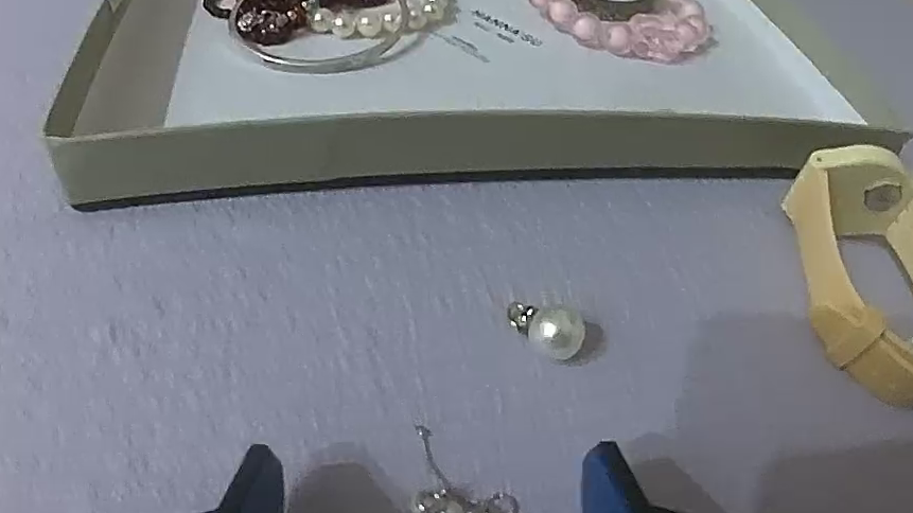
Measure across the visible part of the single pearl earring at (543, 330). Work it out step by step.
Real span ≈ 1.9 cm
Endpoints: (509, 326), (587, 337)
Span in pixels = √((587 − 509)² + (337 − 326)²) = 79 px
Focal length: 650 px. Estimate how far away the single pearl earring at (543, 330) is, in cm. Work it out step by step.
Distance from the camera = focal length × real span ÷ span in pixels = 650 × 1.9 ÷ 79 = 15.6 cm
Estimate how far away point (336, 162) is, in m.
0.175
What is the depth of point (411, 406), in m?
0.144
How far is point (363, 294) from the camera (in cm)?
16.2
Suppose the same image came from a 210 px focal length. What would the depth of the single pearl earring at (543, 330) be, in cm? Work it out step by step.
Distance from the camera = focal length × real span ÷ span in pixels = 210 × 1.9 ÷ 79 = 5.1 cm
